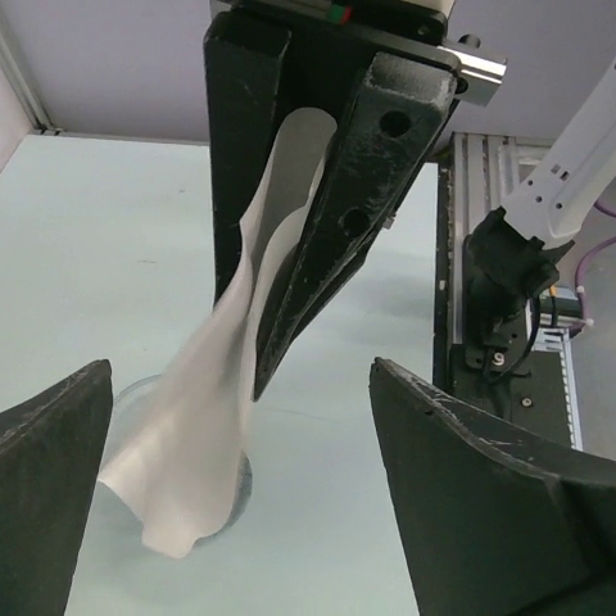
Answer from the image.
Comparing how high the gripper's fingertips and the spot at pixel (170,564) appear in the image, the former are higher.
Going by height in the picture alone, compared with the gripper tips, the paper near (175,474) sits lower.
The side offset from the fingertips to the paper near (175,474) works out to 2.1 cm to the left.
